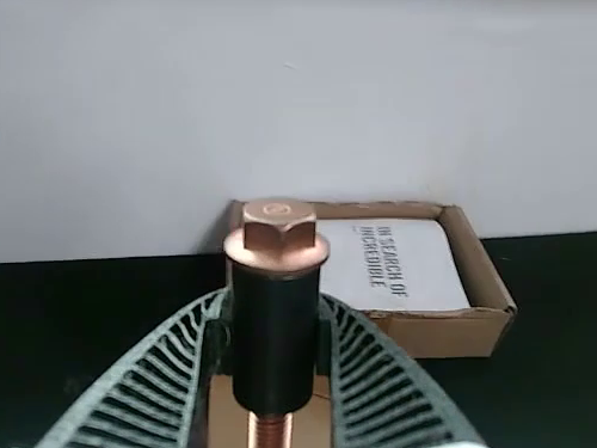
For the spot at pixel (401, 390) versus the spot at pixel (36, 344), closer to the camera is the spot at pixel (401, 390).
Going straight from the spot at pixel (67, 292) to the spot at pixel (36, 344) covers 4.8 cm.
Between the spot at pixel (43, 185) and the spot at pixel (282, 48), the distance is 19.4 cm.
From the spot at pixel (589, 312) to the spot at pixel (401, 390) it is 38.6 cm.
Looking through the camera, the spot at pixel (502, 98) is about 39.7 cm away.
